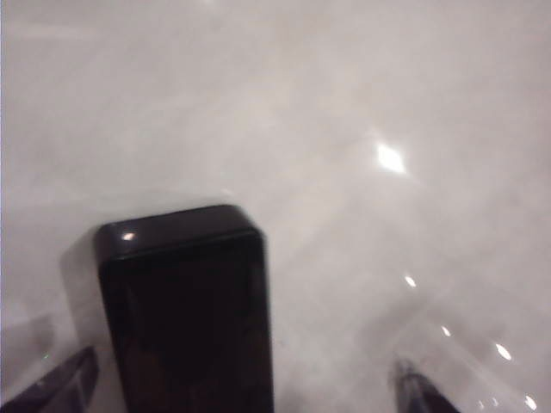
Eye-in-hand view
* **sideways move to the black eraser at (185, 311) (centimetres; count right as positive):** -2.2
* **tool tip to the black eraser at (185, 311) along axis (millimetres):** 28
